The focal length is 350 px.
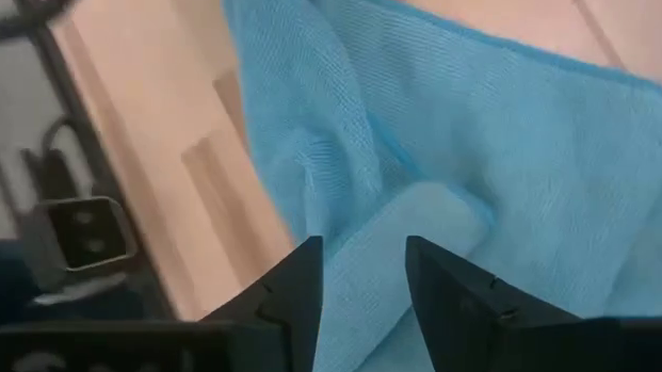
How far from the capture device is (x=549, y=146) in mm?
150

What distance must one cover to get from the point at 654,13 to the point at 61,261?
11.60 inches

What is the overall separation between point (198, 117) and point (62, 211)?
3.61 inches

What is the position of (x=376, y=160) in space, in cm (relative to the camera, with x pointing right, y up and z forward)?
(2.1, 1.2, 16.2)

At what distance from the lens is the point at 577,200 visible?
0.148 m

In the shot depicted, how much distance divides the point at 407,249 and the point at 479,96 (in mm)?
93

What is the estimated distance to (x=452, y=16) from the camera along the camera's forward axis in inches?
6.30

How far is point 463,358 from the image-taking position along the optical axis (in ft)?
0.230

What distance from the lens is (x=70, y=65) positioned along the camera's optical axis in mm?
241

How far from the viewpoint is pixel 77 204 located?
201mm

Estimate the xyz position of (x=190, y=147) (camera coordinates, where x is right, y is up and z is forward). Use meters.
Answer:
(-0.086, 0.024, 0.212)

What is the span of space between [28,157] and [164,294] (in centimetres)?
11.7

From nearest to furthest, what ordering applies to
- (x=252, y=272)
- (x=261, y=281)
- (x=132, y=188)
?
(x=261, y=281), (x=252, y=272), (x=132, y=188)

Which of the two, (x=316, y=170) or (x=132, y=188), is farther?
(x=132, y=188)

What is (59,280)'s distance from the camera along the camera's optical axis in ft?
0.596

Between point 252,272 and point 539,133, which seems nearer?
point 539,133

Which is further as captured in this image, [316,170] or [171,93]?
[171,93]

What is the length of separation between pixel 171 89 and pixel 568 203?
223 millimetres

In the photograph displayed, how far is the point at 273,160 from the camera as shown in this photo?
0.183 m

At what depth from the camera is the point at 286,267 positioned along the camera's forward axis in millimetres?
80

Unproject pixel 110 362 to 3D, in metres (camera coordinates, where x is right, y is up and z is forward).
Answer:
(-0.023, -0.018, 0.035)

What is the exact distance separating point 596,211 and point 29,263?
11.00 inches

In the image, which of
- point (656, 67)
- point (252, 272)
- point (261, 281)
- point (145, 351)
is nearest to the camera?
point (145, 351)
